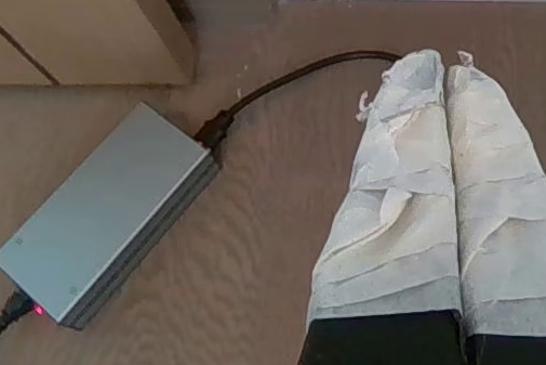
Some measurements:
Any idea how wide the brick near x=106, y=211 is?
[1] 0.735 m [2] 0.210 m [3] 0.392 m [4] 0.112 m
[4] 0.112 m
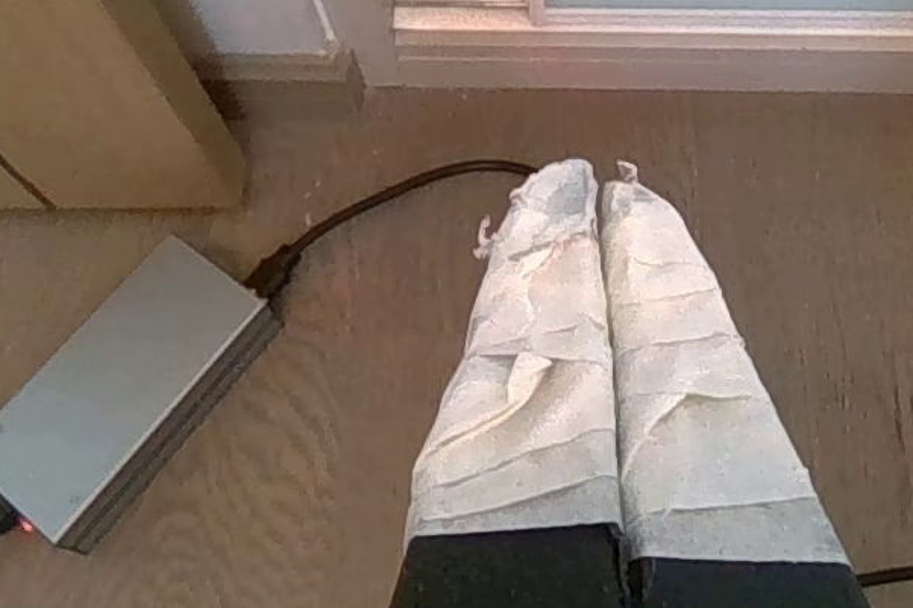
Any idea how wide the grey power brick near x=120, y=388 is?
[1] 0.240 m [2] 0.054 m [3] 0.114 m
[3] 0.114 m
